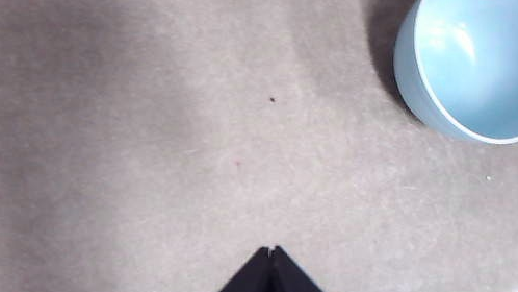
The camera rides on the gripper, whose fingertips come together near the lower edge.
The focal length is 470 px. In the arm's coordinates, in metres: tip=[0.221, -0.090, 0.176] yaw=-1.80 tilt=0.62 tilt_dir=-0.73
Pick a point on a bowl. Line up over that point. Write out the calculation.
Bowl: at (477, 53)
Where the gripper would land: (180, 263)
Offset right in the image ≈ 0.219 m
Offset up in the image ≈ 0.155 m
Image right, in the arm's axes = (cos(yaw), sin(yaw)) = (cos(-1.80), sin(-1.80)) = (-0.227, -0.974)
Image up, in the arm's axes = (-sin(yaw), cos(yaw)) = (0.974, -0.227)
Move = offset right * image right + offset up * image up = 0.219 * (-0.227, -0.974) + 0.155 * (0.974, -0.227) = (0.101, -0.248) m
Goal = tip + move = (0.221, -0.090) + (0.101, -0.248) = (0.322, -0.338) m
Distance to move = sqrt(0.101^2 + (-0.248)^2) = 0.268 m
Already lined up (within 0.02 m)? 0.268 >= 0.02, so no
